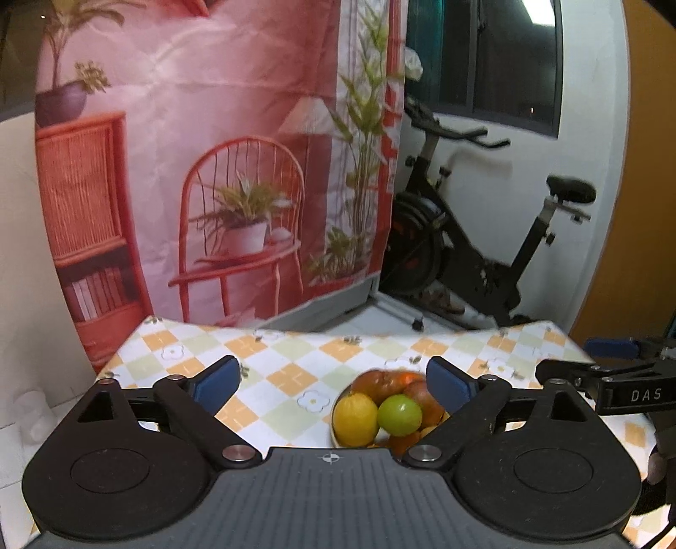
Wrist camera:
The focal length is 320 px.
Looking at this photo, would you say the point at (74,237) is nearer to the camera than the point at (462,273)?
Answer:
Yes
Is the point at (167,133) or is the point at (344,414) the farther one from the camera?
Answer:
point at (167,133)
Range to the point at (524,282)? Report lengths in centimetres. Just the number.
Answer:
138
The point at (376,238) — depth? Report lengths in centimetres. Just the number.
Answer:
137
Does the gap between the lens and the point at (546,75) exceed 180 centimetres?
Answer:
No
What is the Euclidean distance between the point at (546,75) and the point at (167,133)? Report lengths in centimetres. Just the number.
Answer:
165
